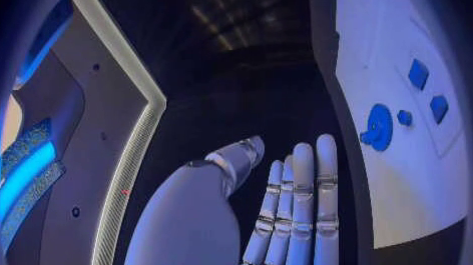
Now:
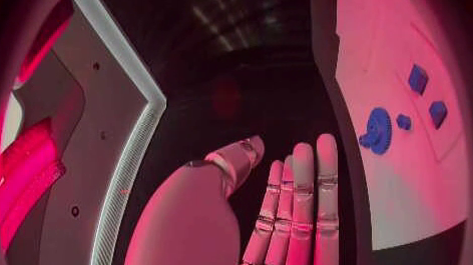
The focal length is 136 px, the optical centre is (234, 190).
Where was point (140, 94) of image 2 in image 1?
[140, 94]
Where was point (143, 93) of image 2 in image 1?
[143, 93]
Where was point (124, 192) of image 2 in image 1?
[125, 192]
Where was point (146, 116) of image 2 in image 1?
[146, 116]
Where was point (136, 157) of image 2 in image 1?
[137, 157]
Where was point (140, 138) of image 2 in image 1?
[141, 138]
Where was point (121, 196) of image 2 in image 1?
[122, 196]
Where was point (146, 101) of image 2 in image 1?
[146, 101]
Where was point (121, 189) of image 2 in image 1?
[122, 190]
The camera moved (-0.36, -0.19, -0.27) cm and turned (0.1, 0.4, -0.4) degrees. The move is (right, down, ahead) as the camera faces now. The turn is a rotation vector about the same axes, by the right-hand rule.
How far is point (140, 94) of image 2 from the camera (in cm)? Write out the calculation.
In image 1: (140, 94)
Lens distortion: too large to triangulate
Estimated depth ~ 128.3 cm
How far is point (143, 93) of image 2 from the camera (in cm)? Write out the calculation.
In image 1: (143, 93)
Lens distortion: too large to triangulate
Estimated depth ~ 131.1 cm
